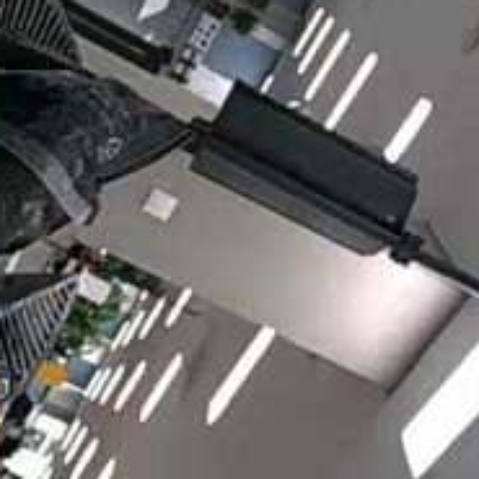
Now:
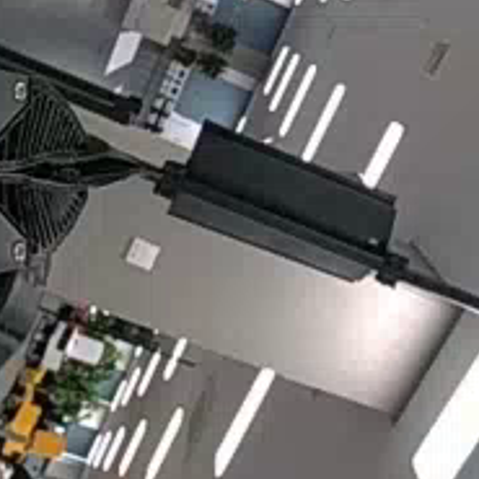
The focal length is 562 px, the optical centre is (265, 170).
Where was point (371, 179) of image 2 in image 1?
[393, 155]
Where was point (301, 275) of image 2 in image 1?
[313, 243]
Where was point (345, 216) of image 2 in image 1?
[365, 190]
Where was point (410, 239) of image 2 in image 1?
[425, 219]
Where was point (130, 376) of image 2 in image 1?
[133, 318]
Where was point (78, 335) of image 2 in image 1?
[87, 273]
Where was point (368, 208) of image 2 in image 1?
[390, 185]
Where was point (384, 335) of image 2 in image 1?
[388, 310]
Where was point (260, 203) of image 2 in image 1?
[282, 168]
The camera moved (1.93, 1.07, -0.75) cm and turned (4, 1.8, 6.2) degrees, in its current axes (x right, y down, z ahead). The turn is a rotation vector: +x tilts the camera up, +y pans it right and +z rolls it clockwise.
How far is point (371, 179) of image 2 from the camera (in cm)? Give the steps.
Same point in image 1: (393, 155)
Lens distortion: small
Without the rotation = (393, 155) rotated by (-4, -1.8, -6.2) degrees = (374, 181)
Shift in x = 374 - 371 = 3 px, too small to triangulate
Depth by eye ≈ 439.5 cm
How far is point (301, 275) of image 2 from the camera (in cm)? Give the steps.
Same point in image 1: (313, 243)
Lens distortion: small
Without the rotation = (313, 243) rotated by (-4, -1.8, -6.2) degrees = (306, 278)
Shift in x = 306 - 301 = 5 px, too small to triangulate
Depth by eye ≈ 255.9 cm
